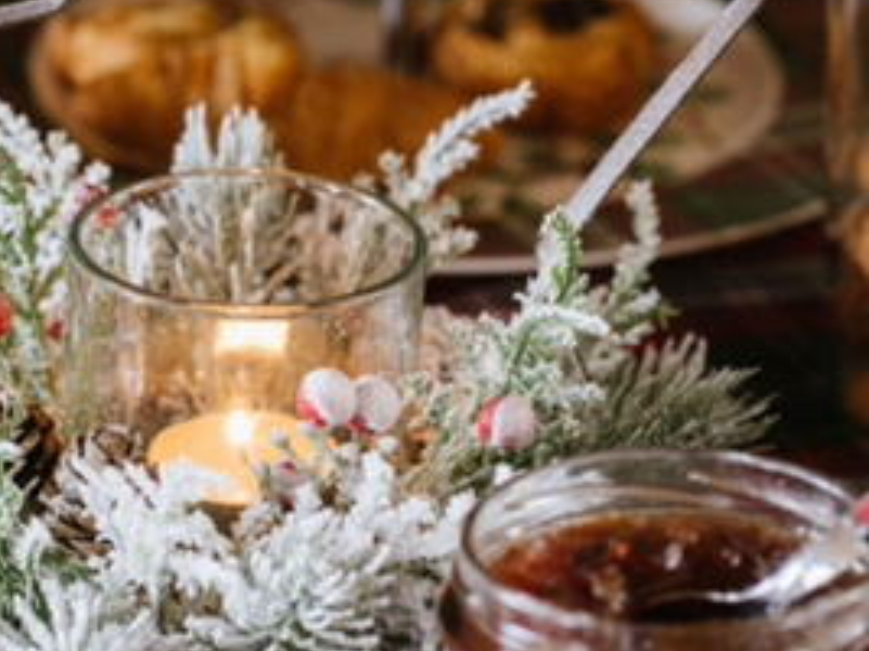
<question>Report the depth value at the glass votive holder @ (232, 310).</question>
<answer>83.2cm.</answer>
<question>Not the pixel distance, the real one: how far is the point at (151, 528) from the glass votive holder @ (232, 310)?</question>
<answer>5.6cm.</answer>
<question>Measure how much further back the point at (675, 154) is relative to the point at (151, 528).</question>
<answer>35.5cm.</answer>
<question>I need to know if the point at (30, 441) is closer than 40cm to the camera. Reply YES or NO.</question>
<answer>NO.</answer>
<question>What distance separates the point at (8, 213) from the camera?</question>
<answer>91.1cm.</answer>
